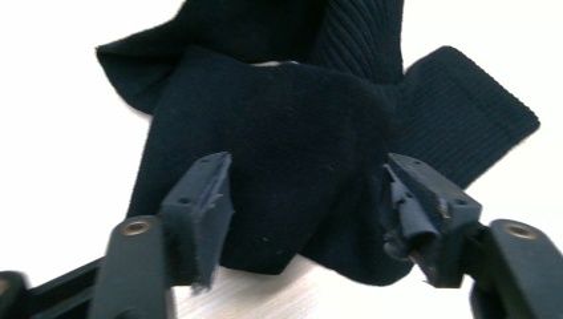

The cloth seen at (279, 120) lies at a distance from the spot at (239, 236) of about 4.7 centimeters.
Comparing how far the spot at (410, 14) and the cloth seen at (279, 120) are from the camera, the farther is the spot at (410, 14).
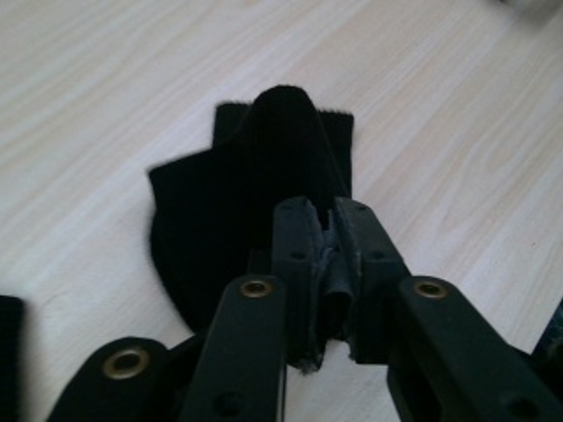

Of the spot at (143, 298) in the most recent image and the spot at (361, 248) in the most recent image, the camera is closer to the spot at (361, 248) in the most recent image.
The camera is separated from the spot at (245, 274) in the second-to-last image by 12.8 centimeters.
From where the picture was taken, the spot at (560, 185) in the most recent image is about 21.3 centimeters away.
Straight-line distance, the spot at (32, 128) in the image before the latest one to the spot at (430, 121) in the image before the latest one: 21.3 centimeters.
